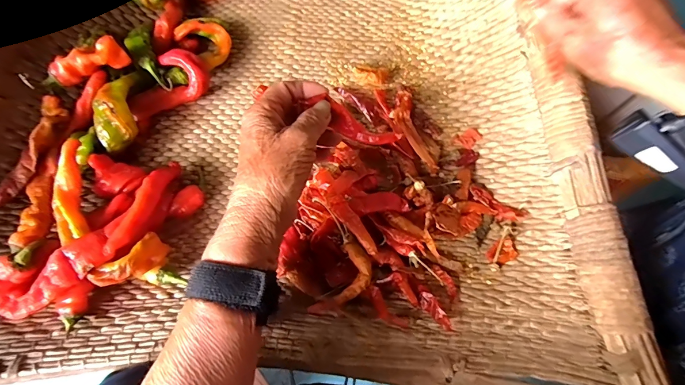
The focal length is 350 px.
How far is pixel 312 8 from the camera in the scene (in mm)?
499

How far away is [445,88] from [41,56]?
0.45m

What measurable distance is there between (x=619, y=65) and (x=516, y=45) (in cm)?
16.0

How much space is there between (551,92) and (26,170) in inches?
20.05

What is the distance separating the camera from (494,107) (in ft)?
1.31

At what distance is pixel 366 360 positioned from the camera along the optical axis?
0.984 ft

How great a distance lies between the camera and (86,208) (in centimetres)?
35.3

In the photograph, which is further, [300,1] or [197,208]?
[300,1]

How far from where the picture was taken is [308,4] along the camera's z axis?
50.4 centimetres

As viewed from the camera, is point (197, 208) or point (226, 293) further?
point (197, 208)

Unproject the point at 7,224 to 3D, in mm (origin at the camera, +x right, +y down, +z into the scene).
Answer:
(-305, 30, 324)

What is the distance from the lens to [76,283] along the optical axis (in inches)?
11.50

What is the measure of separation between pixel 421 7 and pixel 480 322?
1.373 feet

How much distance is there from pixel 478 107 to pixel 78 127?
16.94 inches

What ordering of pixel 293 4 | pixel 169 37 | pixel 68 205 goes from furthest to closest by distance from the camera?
pixel 293 4, pixel 169 37, pixel 68 205

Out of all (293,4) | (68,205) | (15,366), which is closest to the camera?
(15,366)

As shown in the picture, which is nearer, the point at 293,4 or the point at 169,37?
the point at 169,37

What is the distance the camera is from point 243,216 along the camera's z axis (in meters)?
0.23

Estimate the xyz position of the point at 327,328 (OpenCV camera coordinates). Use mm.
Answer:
(-13, 120, 313)

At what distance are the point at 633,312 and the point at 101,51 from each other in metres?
0.54

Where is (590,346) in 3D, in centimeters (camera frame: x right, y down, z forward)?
(20.9, 13.0, 29.9)

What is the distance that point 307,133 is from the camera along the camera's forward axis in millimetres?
256

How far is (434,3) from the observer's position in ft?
1.61
